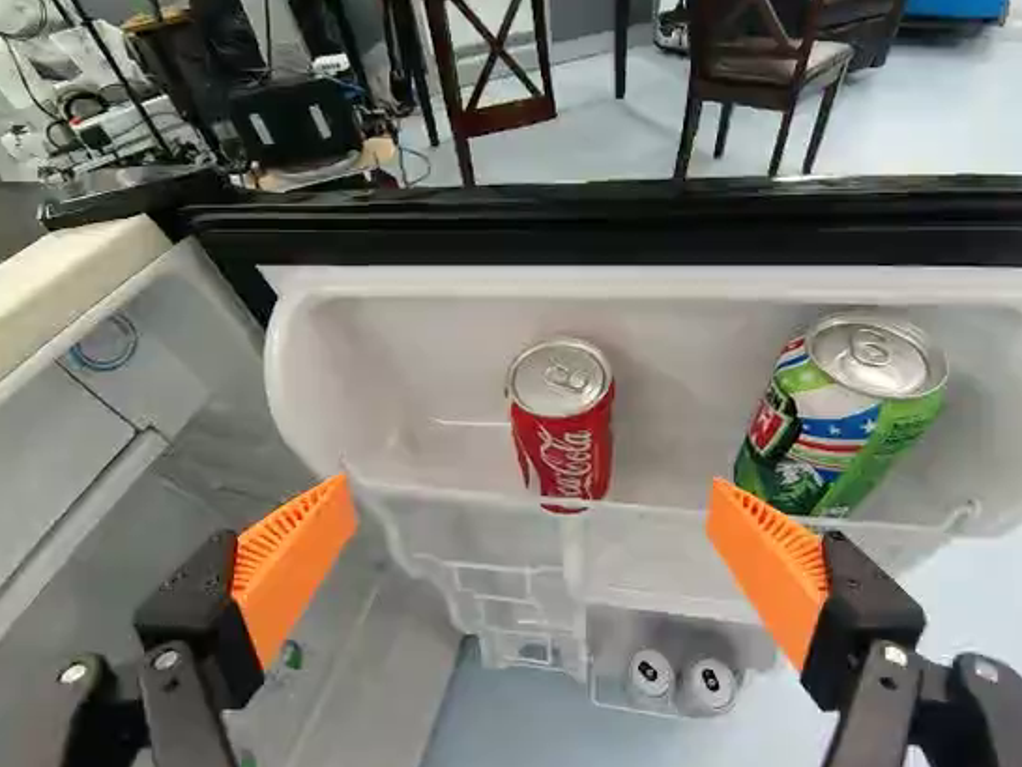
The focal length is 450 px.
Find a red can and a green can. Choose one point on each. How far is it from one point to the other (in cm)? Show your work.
Red can: pixel (560, 446), depth ≈ 22.5 cm
Green can: pixel (843, 419), depth ≈ 18.7 cm
Offset across the image ≈ 11.8 cm
Depth offset = 22.5 − 18.7 = 3.8 cm
Total distance = √(offset across the image² + depth offset²) = √(11.8² + 3.8²) = 12.4 cm
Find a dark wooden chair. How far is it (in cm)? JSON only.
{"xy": [768, 68], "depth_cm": 139.0}
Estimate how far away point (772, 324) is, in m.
0.23
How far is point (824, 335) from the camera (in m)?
0.20
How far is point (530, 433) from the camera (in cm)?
22.6
